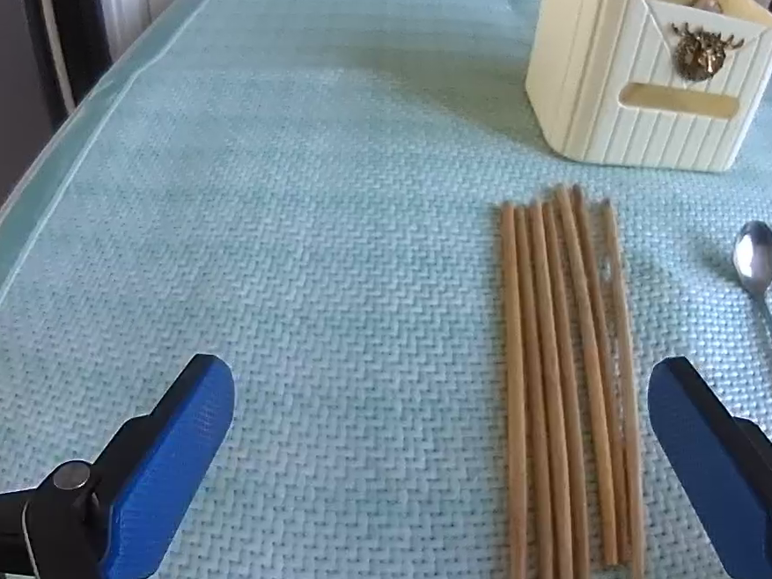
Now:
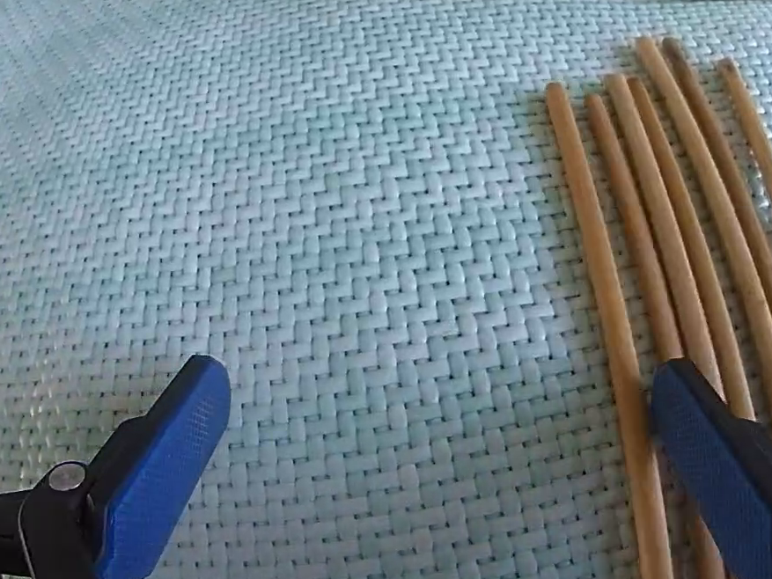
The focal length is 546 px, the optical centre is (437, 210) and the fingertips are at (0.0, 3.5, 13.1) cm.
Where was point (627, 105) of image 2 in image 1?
[538, 217]
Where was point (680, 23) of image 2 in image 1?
[590, 178]
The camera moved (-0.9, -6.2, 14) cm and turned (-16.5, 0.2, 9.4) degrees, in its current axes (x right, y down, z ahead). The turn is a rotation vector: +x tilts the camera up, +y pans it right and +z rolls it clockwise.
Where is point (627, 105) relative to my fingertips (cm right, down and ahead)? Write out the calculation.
Match in image 1: (538, 217)
Lens distortion: too large to triangulate
Depth by eye ≈ 15.9 cm
Right of the camera ≈ 5.9 cm
Down from the camera ≈ -3.3 cm
From the fingertips = (right, down, depth) − fingertips = (5.9, -3.3, 15.9) − (0.0, 3.5, 13.1) = (5.9, -6.8, 2.8) cm
Between the fingers? no
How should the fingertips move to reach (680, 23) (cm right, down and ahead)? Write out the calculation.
Match in image 1: (590, 178)
Lens distortion: too large to triangulate
Depth by eye ≈ 19.2 cm
Right of the camera ≈ 9.7 cm
Down from the camera ≈ -7.5 cm
From the fingertips = (right, down, depth) − fingertips = (9.7, -7.5, 19.2) − (0.0, 3.5, 13.1) = (9.7, -11.0, 6.1) cm
Between the fingers? no
